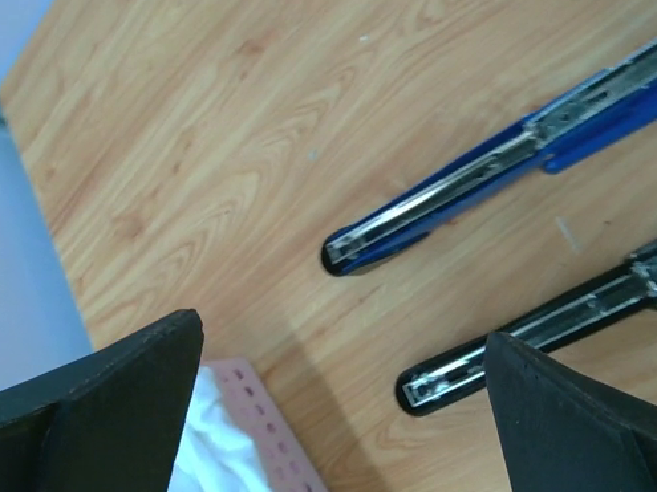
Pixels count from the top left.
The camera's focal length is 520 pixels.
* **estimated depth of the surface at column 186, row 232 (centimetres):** 42.9
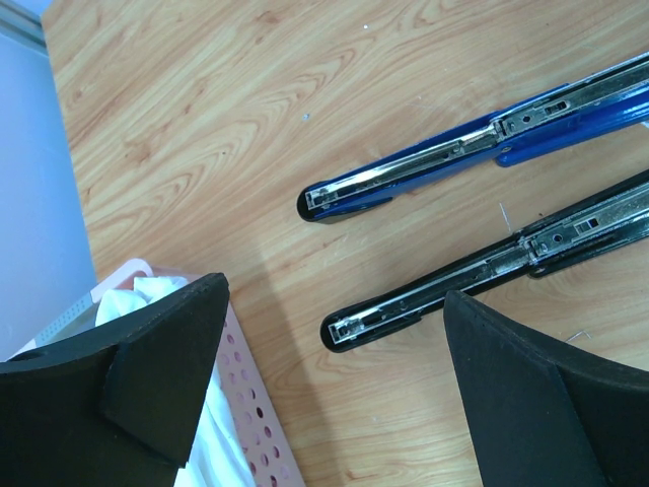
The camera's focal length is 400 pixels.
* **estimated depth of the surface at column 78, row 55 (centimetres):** 47.1
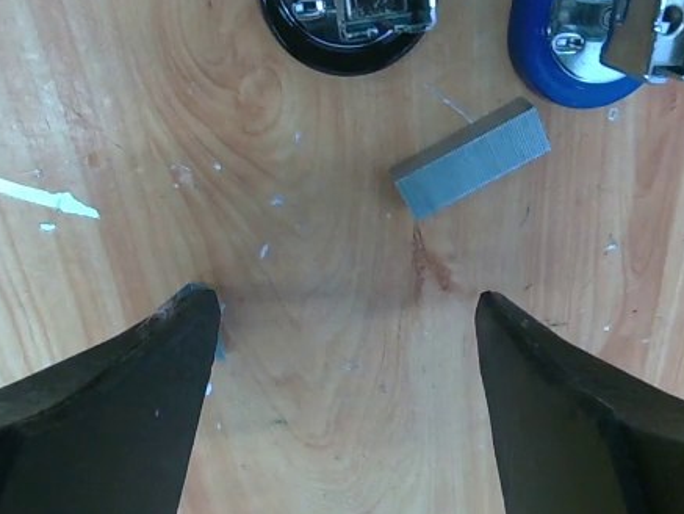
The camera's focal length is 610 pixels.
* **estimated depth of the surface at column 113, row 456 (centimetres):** 9.3
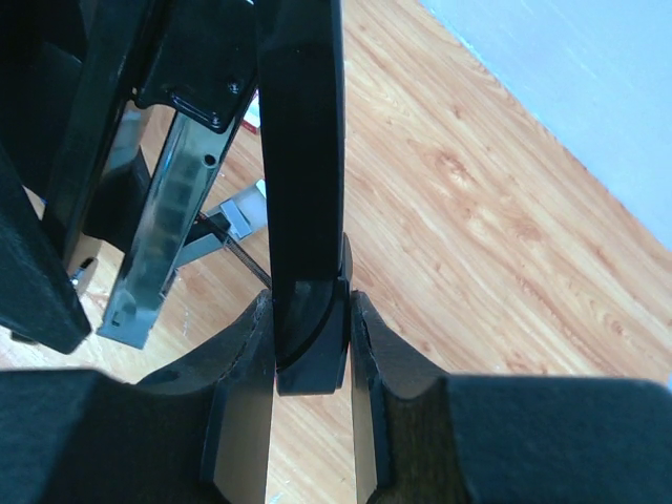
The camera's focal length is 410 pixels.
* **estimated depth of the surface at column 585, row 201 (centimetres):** 51.3
